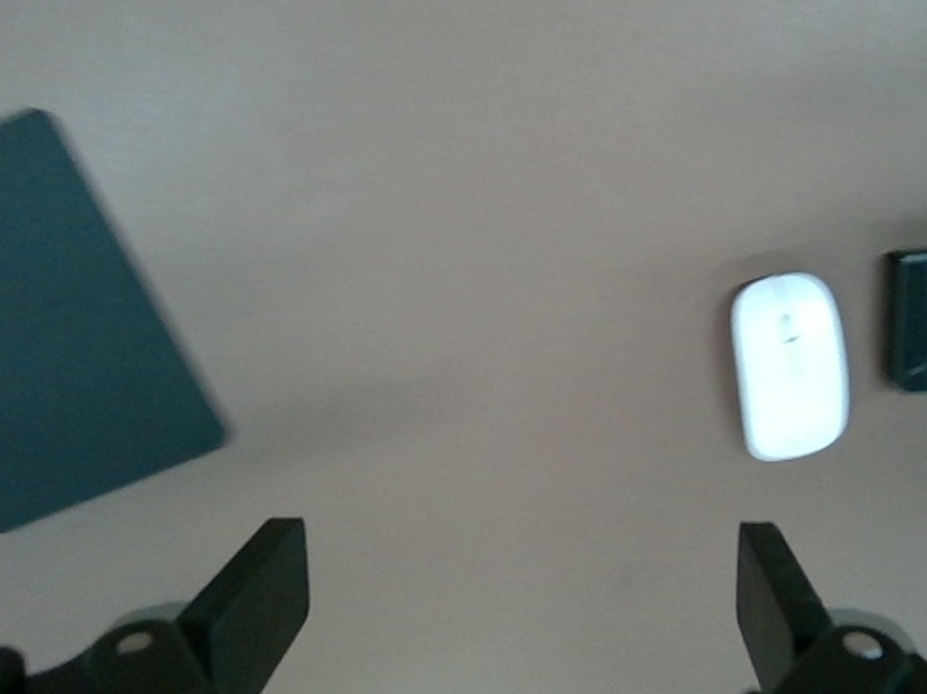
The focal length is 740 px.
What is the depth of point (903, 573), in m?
0.473
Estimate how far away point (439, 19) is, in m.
0.377
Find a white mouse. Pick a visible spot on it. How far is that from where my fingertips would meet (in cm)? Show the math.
Where the fingertips would meet: at (521, 561), depth ≈ 16.4 cm
White mouse: at (791, 360), depth ≈ 40.7 cm
Ahead = object depth - fingertip depth = 40.7 - 16.4 = 24.3 cm
Right of the fingertips ≈ 13.5 cm
Down from the fingertips ≈ -2.0 cm
Distance = sqrt(ahead^2 + right^2 + down^2) = sqrt(24.3^2 + 13.5^2 + (-2.0)^2) = 27.9 cm
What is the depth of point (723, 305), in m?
0.423
